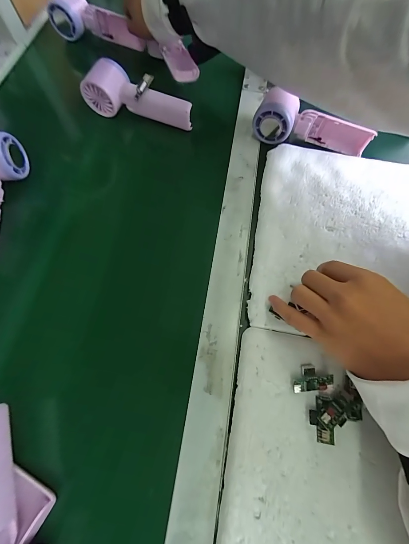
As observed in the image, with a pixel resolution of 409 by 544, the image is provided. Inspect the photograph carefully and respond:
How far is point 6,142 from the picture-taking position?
12.90 inches

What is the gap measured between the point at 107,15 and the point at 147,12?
0.534 feet

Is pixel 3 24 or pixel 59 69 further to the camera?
pixel 59 69

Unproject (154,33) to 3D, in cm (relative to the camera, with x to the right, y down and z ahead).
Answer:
(-7.3, -35.4, 37.5)

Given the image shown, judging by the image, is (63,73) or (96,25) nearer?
(96,25)

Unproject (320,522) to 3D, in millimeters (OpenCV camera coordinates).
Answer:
(97, 208, 209)

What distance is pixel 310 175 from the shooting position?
0.35 metres

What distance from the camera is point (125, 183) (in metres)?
0.58

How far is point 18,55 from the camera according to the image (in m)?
0.46

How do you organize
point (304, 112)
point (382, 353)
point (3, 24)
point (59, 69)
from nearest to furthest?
point (382, 353) → point (304, 112) → point (3, 24) → point (59, 69)

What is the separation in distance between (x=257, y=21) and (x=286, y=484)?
1.454 feet

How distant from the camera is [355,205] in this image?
32.6cm

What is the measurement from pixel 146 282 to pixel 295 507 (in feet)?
1.68

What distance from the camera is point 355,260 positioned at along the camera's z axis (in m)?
0.30

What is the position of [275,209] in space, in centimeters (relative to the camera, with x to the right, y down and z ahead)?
(9.4, -8.2, 32.6)

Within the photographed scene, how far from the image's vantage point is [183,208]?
612 millimetres

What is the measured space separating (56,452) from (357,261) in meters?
0.40

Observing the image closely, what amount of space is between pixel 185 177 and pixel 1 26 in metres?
0.38

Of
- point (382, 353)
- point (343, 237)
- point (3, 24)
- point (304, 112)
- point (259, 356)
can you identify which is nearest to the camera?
point (382, 353)

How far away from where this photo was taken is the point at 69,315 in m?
0.53

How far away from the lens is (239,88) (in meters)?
0.41

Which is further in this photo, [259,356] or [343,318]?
[259,356]
